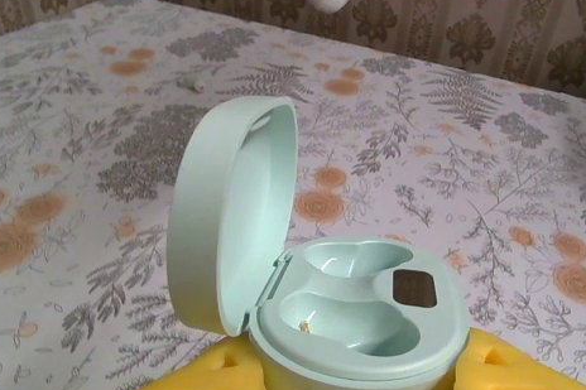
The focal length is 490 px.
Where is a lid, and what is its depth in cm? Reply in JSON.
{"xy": [236, 145], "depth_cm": 7.2}
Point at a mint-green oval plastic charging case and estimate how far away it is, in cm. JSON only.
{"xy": [358, 322], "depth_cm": 9.2}
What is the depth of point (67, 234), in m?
0.34
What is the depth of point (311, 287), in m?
0.10
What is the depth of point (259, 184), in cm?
11.0
